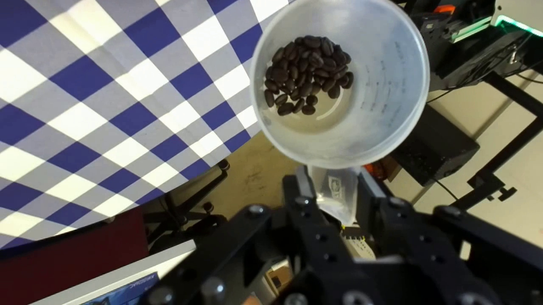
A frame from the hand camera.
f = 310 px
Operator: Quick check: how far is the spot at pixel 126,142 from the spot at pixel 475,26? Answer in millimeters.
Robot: Roughly 562 mm in a straight line.
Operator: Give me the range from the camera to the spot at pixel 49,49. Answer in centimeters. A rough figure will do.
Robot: About 27 cm.
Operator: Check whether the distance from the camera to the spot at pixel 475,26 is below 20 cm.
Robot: no
